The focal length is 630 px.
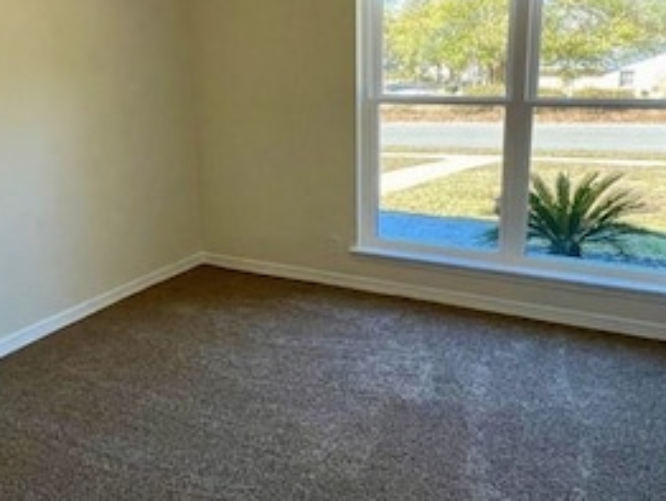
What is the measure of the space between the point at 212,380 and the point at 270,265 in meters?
1.39

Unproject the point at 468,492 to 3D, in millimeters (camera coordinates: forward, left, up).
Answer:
(2183, -450, -786)

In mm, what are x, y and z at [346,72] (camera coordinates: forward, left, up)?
(3560, -78, 1039)

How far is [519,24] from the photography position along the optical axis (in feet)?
10.3

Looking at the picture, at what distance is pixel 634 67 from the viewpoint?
118 inches

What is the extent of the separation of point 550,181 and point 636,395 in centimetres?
117

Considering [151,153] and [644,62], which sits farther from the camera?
[151,153]

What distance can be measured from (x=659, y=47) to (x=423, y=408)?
2024mm

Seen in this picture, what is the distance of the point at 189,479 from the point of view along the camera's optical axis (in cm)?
226

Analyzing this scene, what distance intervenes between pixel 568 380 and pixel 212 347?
1670 mm

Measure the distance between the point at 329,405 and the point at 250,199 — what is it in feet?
5.95

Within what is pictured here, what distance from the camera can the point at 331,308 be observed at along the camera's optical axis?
3637 mm

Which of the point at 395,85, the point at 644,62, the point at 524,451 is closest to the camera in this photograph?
the point at 524,451

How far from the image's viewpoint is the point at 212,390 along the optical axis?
9.22 feet

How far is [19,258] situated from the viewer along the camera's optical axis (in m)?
3.17

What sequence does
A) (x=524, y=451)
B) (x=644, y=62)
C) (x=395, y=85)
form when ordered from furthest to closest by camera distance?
1. (x=395, y=85)
2. (x=644, y=62)
3. (x=524, y=451)

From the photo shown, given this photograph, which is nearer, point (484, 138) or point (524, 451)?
point (524, 451)

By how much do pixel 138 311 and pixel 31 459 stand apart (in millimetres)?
1327

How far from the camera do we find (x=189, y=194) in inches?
165

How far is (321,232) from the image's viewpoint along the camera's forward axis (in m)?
3.95

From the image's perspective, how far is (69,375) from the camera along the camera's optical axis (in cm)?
294

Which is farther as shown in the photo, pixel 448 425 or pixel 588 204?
pixel 588 204

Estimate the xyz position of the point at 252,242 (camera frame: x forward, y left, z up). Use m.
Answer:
(4.21, 0.53, 0.07)
